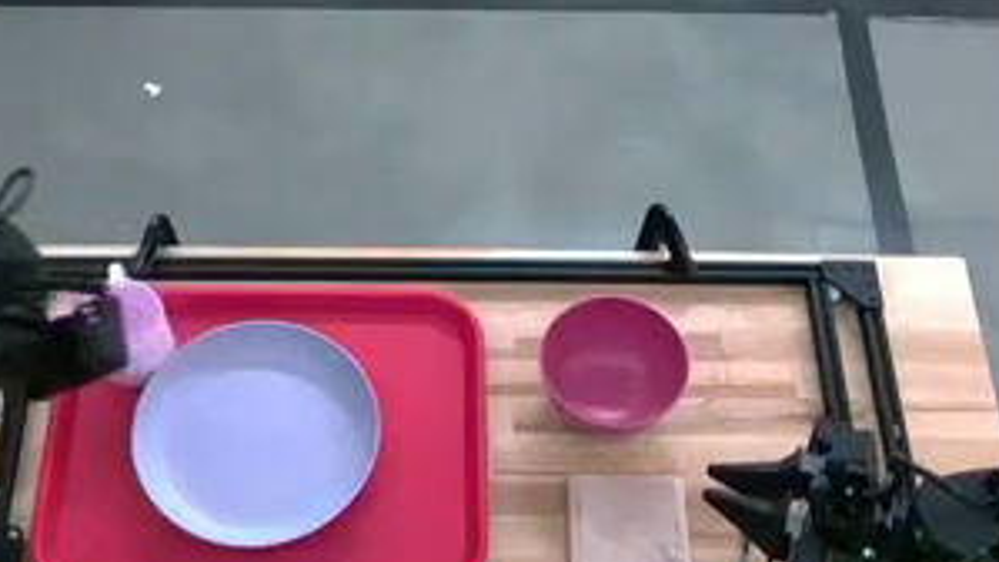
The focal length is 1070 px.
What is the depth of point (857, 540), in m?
0.84
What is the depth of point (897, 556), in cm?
83.7
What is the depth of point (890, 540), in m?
0.83
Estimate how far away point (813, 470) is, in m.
0.88
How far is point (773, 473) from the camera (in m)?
0.89
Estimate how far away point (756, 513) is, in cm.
86.2
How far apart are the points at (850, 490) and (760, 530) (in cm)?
9.9
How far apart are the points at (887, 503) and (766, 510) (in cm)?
9.2
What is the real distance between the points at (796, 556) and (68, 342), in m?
0.58
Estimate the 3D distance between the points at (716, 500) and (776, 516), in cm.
5.4
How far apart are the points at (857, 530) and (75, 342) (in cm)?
62.5
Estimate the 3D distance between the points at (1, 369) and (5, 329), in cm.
3.1
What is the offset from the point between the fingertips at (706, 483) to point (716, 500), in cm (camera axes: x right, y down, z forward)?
0.3, 1.3, -1.8
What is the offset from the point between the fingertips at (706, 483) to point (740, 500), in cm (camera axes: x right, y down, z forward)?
1.9, 1.2, -2.9
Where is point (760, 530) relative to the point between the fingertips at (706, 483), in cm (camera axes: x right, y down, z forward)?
3.7, 3.7, -2.6
